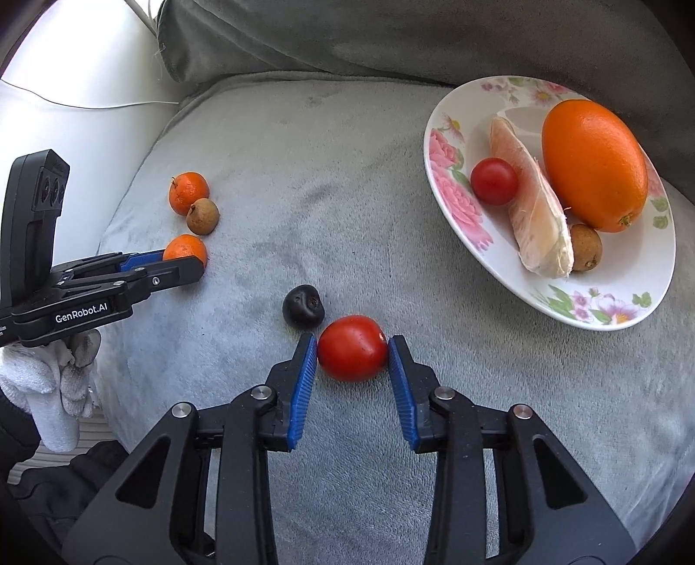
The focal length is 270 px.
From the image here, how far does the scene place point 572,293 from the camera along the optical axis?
0.299 feet

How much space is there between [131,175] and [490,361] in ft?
1.658

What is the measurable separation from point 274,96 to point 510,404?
336 mm

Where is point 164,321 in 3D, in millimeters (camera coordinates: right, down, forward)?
(-150, 38, 177)

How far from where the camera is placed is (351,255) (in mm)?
152

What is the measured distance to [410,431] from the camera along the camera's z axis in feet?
0.216

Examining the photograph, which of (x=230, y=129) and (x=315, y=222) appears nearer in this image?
(x=315, y=222)

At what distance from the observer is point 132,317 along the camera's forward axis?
19.2cm

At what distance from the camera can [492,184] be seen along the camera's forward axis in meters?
0.113

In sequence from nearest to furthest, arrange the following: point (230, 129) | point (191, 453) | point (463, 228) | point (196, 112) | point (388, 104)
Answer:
point (191, 453) < point (463, 228) < point (388, 104) < point (230, 129) < point (196, 112)

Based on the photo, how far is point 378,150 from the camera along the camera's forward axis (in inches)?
6.76

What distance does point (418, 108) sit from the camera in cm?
17.7

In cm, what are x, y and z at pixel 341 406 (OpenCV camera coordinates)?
(-0.4, 6.7, 12.4)

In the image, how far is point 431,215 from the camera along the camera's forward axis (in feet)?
0.479

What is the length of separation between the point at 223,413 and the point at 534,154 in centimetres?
21.2

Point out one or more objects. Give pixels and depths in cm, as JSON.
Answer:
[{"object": "cushion", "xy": [304, 174], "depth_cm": 18.3}, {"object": "tomato", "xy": [352, 354], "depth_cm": 10.9}]

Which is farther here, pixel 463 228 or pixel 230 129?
pixel 230 129

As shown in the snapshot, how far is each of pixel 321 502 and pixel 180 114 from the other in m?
0.489
